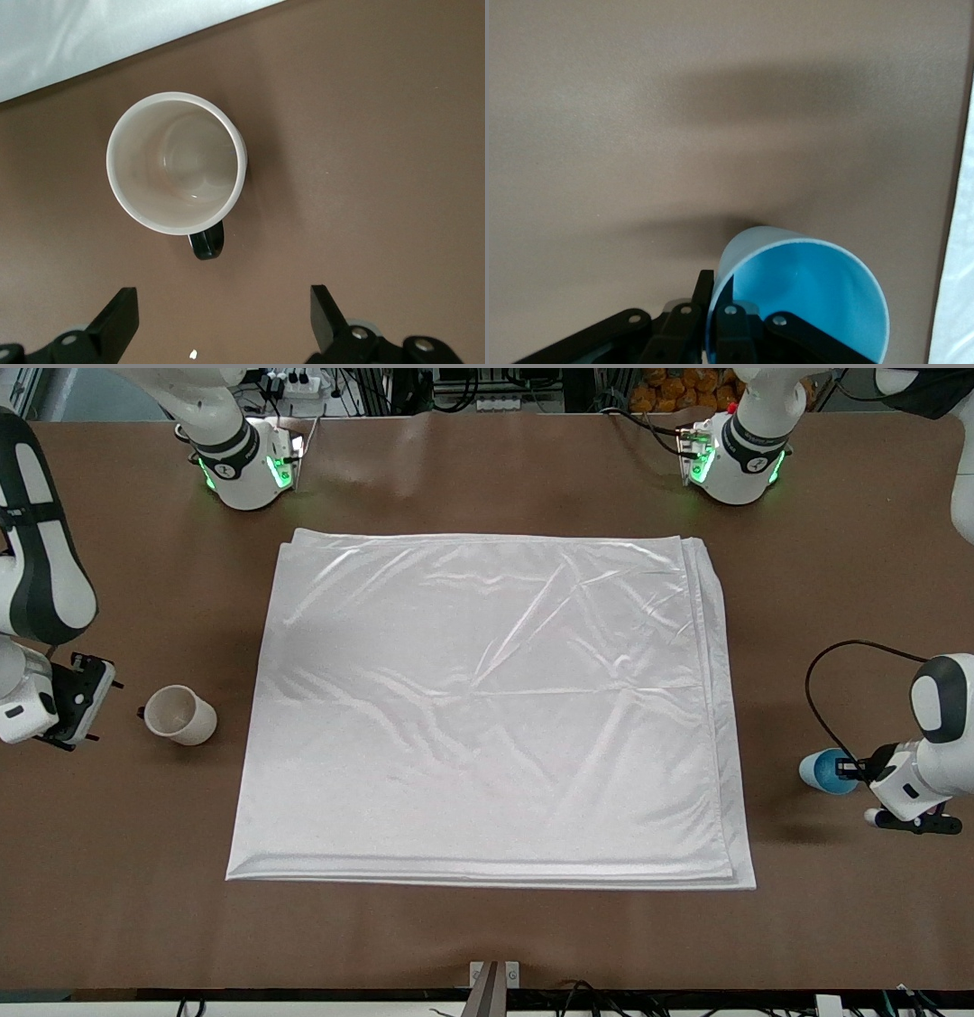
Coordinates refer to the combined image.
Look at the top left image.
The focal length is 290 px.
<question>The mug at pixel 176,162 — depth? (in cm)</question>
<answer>About 28.4 cm</answer>
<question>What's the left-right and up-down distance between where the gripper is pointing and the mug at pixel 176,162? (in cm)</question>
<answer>5.4 cm left, 6.5 cm up</answer>
